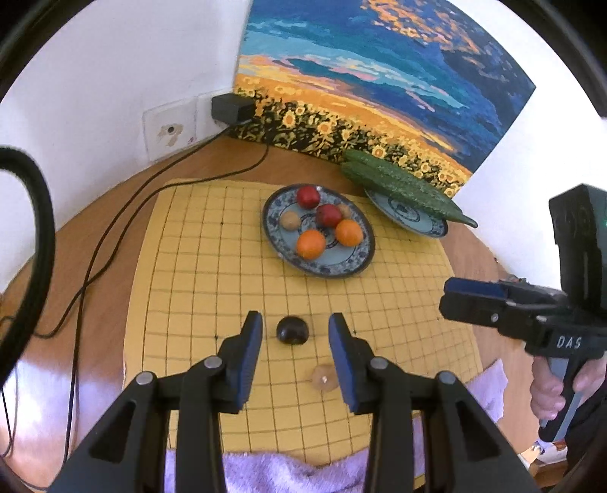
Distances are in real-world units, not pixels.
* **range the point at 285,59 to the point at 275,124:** 5 in
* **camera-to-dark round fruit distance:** 8 in
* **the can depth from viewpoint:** not found
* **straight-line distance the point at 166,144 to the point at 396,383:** 15 in
